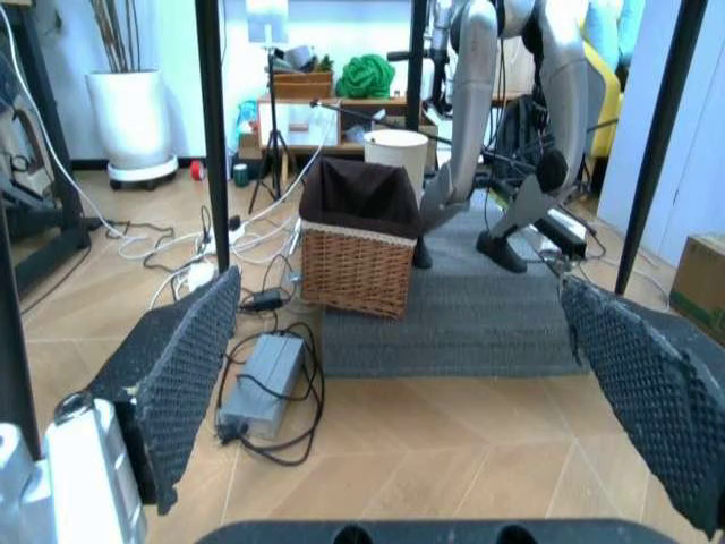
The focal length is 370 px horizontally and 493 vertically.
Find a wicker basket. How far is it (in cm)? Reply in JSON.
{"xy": [356, 269], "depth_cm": 96.1}
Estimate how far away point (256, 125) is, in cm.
229.9
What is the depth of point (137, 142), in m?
2.046
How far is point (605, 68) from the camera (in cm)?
190.5
